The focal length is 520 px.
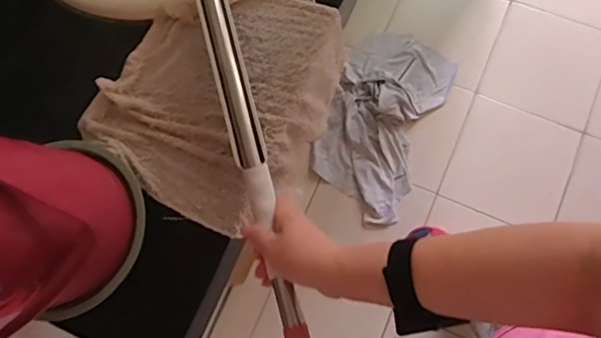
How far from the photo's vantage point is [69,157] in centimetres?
57.3

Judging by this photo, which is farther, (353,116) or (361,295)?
(353,116)

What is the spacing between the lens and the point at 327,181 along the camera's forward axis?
54.80 inches

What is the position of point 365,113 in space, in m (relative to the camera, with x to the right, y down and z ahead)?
(0.178, -0.151, 1.400)

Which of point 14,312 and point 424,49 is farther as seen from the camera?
point 424,49

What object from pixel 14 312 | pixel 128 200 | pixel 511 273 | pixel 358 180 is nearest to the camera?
pixel 511 273

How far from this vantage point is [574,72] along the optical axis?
4.548ft

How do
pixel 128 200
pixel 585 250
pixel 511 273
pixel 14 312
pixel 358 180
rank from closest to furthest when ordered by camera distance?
pixel 585 250
pixel 511 273
pixel 14 312
pixel 128 200
pixel 358 180

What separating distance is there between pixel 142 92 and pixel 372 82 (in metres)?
0.88

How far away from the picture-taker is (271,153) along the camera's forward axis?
0.61 m

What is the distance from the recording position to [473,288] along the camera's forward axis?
412 mm

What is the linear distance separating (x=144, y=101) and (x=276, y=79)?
6.16 inches

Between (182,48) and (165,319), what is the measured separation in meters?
0.31

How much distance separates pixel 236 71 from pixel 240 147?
0.09m

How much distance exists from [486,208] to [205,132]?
0.92 m

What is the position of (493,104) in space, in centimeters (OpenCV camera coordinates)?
(52.6, -17.4, 136.9)

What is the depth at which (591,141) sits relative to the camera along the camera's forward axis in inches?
53.68

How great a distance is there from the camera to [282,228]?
1.688 ft

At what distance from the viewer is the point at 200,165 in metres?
0.62

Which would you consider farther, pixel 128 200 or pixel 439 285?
pixel 128 200

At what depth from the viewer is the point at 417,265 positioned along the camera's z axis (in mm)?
432

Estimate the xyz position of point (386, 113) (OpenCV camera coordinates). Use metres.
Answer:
(0.233, -0.150, 1.384)

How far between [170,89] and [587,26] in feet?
4.21
